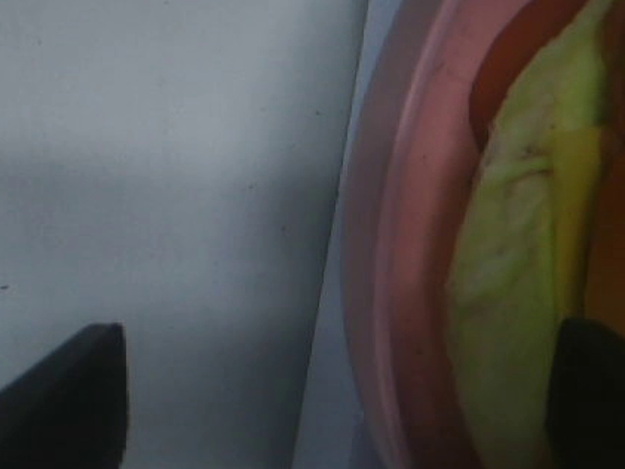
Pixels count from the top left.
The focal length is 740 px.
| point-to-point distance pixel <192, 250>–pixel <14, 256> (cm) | 4.7 |
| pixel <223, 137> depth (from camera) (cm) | 21.1 |
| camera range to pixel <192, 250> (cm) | 21.5 |
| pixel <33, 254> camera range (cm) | 19.6 |
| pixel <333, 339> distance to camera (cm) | 21.1 |
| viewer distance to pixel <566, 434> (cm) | 11.6 |
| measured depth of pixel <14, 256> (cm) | 19.4 |
